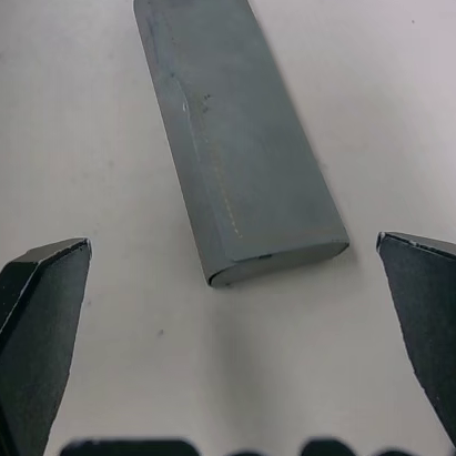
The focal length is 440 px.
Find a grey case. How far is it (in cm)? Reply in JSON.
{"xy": [262, 211], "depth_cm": 16.4}
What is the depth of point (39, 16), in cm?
23.1
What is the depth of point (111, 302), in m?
0.166
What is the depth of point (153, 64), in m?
0.207
